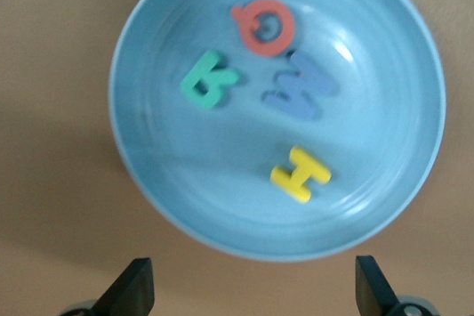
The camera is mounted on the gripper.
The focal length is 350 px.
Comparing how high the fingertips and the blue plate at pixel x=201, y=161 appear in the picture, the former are lower.
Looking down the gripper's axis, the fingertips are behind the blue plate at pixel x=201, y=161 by 8 centimeters.
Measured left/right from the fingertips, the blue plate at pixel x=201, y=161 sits 4 centimeters left.
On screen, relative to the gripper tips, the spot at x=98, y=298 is lower.
